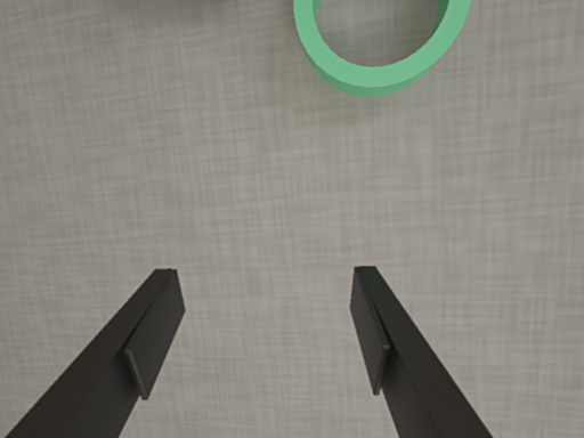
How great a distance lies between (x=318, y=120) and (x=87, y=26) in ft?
0.626

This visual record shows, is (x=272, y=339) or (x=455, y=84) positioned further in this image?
(x=272, y=339)

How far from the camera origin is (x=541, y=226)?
192 mm

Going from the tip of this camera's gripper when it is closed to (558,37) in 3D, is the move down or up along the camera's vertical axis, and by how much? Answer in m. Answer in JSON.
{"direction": "up", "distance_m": 0.136}

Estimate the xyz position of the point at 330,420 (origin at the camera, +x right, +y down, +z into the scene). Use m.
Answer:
(0.032, 0.167, 0.241)

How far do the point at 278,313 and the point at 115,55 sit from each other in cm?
23.5

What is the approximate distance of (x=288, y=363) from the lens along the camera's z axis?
0.784 ft

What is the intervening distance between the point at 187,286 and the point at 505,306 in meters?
0.240

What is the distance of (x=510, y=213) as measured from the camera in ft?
0.634

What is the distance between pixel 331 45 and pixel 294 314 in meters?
0.197

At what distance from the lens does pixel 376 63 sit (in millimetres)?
192

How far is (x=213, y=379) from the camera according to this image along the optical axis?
25.3 centimetres

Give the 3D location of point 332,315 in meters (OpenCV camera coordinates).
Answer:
(0.031, 0.075, 0.226)

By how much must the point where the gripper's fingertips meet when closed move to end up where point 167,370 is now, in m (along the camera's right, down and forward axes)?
(-0.102, 0.108, 0.148)

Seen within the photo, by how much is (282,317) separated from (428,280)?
11.4 cm

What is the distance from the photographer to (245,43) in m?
0.203

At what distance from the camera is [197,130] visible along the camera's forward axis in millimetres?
219

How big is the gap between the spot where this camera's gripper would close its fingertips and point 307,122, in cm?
13.5

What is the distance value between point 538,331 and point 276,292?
188mm

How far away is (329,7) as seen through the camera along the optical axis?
191 mm

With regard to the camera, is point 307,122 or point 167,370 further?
point 167,370

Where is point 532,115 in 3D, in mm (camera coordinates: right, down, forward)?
(151, -65, 182)

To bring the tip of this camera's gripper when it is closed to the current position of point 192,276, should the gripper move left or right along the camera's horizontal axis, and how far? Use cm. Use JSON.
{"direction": "left", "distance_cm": 7.3}

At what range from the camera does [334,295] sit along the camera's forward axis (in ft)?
0.731
